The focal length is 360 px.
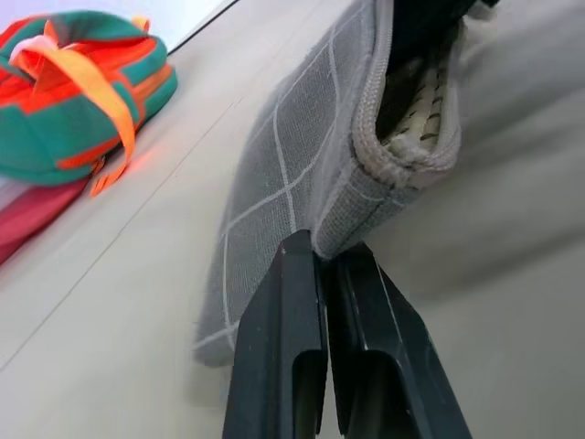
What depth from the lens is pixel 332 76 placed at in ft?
0.40

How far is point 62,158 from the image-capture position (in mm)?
351

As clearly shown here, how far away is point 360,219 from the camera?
66 mm

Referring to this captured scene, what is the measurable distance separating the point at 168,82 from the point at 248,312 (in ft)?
1.41

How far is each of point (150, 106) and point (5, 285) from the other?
0.756ft

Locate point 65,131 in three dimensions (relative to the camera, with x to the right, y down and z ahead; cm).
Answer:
(-21.6, -8.6, 34.0)

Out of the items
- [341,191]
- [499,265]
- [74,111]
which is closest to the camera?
[341,191]

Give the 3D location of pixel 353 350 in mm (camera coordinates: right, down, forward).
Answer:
(10, 22, 60)

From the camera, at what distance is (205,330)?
0.14m

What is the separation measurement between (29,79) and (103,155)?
0.306ft

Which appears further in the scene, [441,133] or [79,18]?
[79,18]

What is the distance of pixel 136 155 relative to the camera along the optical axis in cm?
37.3

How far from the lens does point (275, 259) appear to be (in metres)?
0.07

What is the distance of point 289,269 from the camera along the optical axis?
0.07 meters

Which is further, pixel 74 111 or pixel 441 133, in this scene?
pixel 74 111

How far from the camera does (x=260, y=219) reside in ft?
0.45

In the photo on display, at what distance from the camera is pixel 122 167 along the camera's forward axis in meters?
0.36

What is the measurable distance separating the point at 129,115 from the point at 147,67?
0.283 feet

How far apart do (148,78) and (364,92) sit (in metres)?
0.40

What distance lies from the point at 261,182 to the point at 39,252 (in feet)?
0.99

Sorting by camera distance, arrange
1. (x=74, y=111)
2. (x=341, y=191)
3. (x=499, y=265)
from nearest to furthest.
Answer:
(x=341, y=191), (x=499, y=265), (x=74, y=111)

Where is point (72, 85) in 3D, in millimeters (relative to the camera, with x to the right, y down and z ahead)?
(-206, -127, 333)

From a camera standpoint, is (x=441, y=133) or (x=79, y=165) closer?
(x=441, y=133)
